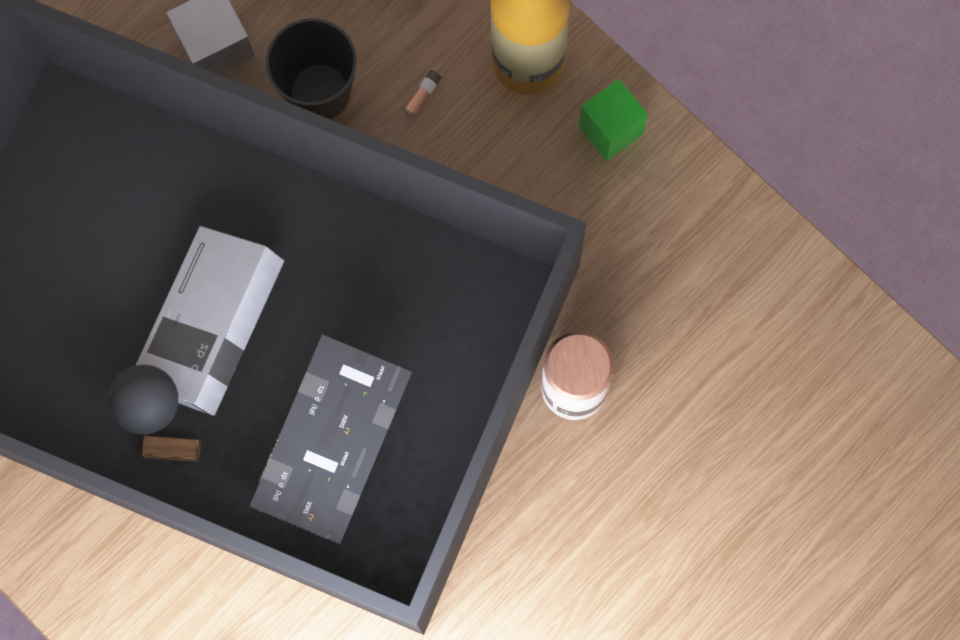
What depth would a depth sensor at the camera report for the block @ (612, 119)? No need to be exact. Say it as you would aloud.
=> two hundred five centimetres
What's the depth of the ball @ (143, 399) in this frame? No need to be exact. Say it as you would aloud.
=> one hundred ninety-five centimetres
83 centimetres — is the spot at (153, 594) closer than that to the camera? True or false?
=> false
At what distance from the camera does the battery @ (422, 93) appear? No need to be exact. Say it as you would aloud.
=> two hundred eleven centimetres
